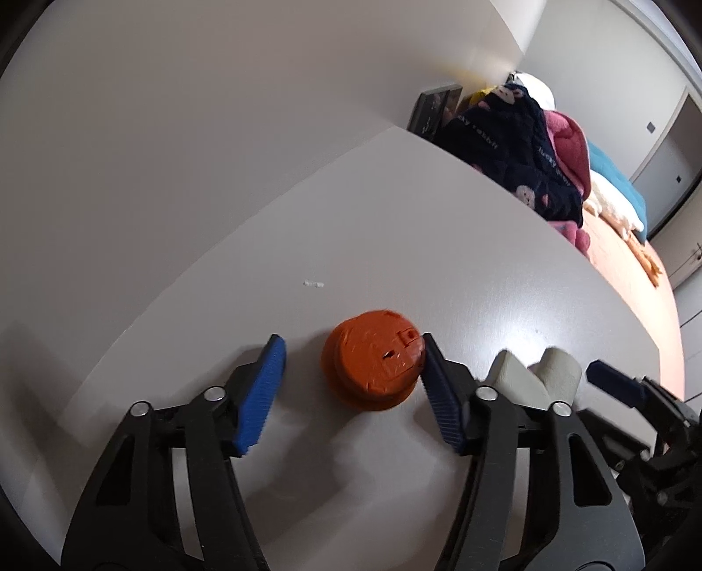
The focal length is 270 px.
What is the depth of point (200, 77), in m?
0.070
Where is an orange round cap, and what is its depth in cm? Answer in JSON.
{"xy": [373, 363], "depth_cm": 9.6}
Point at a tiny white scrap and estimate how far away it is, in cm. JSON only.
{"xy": [314, 284], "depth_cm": 14.5}
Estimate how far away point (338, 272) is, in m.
0.152
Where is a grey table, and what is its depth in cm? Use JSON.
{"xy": [439, 246], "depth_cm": 17.8}
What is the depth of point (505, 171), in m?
0.314
